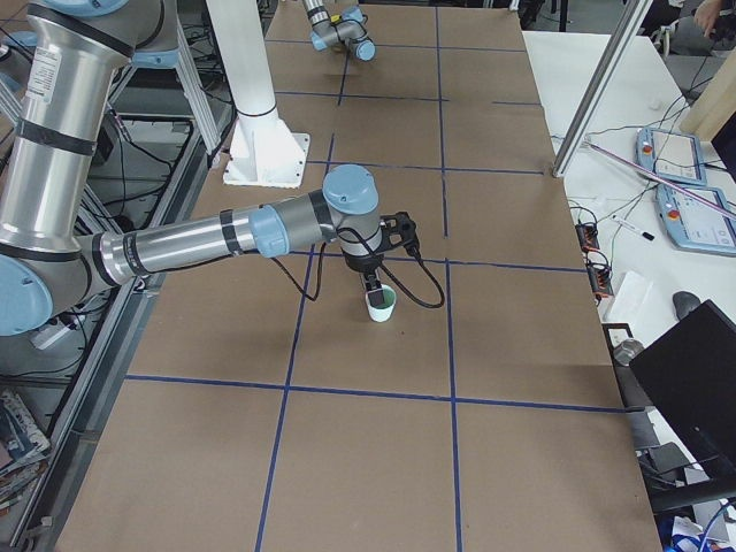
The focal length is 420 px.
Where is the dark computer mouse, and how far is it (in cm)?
(683, 301), 125.4 cm
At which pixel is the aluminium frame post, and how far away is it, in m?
(604, 85), 1.149 m
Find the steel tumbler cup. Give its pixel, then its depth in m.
(626, 351), 1.088 m
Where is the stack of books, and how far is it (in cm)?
(24, 449), 152.0 cm
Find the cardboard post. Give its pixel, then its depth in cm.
(714, 105), 159.7 cm
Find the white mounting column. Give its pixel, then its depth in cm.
(261, 150), 136.0 cm
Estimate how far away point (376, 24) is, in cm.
205.0
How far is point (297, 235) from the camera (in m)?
0.617
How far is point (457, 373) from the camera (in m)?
1.044
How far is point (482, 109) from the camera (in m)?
1.664
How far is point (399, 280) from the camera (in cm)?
119.8
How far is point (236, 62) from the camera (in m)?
1.140
